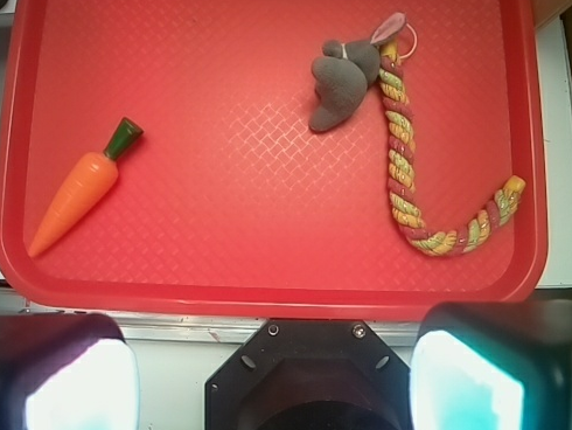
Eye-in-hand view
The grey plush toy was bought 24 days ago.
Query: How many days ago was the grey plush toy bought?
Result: The grey plush toy was bought 24 days ago.
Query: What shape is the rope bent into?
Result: The rope is bent into a hook, like the letter J.
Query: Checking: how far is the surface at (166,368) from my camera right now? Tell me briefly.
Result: The z-distance from the camera to the surface at (166,368) is 326 mm.
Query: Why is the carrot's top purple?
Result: The carrot's top is green, not purple.
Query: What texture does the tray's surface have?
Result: a raised crosshatch pattern
